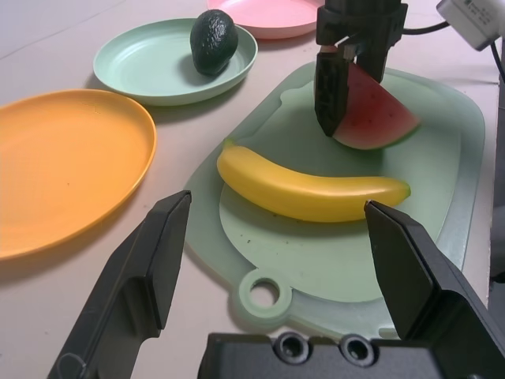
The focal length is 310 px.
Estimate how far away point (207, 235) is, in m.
0.223
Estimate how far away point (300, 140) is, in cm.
29.3
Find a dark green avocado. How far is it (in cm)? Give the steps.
Pixel: (214, 40)
Edge pixels: (191, 32), (233, 53)
Size in the image = √((233 − 191)² + (53 − 32)²) = 47 px
Actual size ≈ 5.3 cm
Depth = focal length × actual size ÷ size in the image = 310 × 5.3 ÷ 47 = 35.0 cm
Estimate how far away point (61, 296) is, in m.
0.198
